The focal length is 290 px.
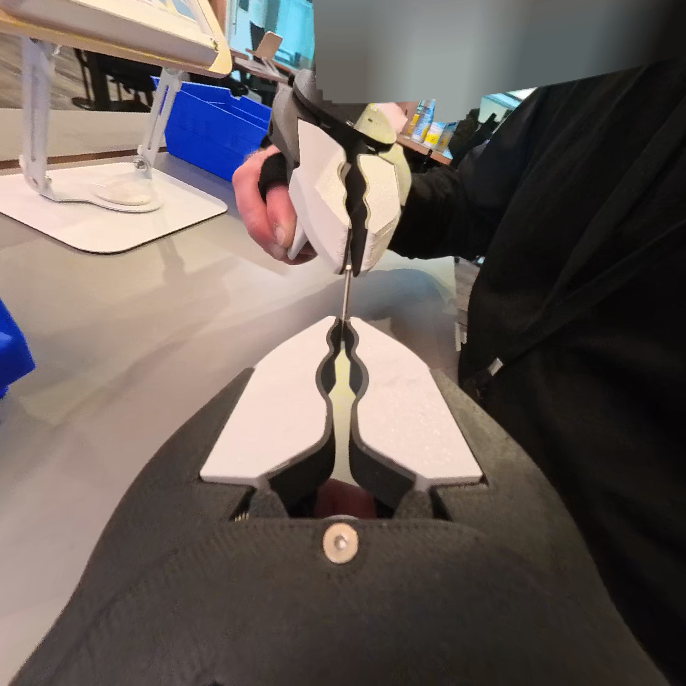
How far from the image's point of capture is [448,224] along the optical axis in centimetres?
37.9

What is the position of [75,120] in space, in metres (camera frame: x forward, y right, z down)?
(0.487, -0.453, -0.376)

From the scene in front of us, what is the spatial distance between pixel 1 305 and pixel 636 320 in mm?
348

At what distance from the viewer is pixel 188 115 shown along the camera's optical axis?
0.466 meters

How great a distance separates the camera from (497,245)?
29.0 cm

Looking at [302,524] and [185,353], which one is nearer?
[302,524]

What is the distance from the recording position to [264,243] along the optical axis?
0.615ft

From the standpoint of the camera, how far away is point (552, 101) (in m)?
0.277

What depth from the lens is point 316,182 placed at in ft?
0.468

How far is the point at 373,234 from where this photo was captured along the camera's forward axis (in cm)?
14.2

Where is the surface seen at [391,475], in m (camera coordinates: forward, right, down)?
(0.066, 0.011, 0.030)

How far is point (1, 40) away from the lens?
2.909 meters

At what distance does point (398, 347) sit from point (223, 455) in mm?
66

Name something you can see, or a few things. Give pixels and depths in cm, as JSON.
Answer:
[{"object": "white stand", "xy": [111, 208], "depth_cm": 33.2}, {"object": "grey table", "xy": [148, 333], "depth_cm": 23.9}]

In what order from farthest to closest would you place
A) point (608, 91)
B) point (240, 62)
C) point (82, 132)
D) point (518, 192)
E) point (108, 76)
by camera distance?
point (240, 62)
point (108, 76)
point (82, 132)
point (518, 192)
point (608, 91)

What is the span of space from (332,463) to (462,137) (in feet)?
7.593

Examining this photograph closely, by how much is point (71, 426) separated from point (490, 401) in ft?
1.020

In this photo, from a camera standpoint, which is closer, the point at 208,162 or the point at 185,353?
the point at 185,353
